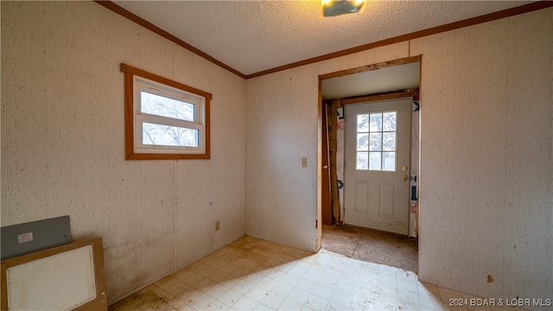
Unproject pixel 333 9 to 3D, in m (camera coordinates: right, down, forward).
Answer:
(0.41, -1.05, 1.36)

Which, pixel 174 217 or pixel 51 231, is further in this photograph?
pixel 174 217

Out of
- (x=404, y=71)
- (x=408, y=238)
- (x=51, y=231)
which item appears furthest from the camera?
(x=408, y=238)

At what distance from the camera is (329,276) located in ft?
6.23

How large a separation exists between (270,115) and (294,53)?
2.72 feet

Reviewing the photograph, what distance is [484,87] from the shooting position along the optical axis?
1.63m

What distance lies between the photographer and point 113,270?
5.02ft

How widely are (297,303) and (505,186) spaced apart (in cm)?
197

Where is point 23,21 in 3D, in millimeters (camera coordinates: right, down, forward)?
(-1543, -820, 1161)

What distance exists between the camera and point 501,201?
159 cm

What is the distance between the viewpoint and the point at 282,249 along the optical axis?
8.06ft

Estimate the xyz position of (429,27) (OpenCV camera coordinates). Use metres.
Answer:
(1.42, -1.19, 1.76)

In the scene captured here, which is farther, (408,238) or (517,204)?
(408,238)

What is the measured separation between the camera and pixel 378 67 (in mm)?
2078

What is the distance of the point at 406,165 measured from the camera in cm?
290

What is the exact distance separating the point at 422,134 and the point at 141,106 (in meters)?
2.65

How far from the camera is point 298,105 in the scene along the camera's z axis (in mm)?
2477

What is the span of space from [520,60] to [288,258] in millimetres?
2778

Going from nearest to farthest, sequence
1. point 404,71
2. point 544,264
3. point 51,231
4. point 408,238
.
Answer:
1. point 51,231
2. point 544,264
3. point 404,71
4. point 408,238

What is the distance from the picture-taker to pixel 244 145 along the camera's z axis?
2889mm

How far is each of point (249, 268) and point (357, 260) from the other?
124cm

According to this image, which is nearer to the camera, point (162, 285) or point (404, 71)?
point (162, 285)

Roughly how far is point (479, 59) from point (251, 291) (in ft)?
9.31
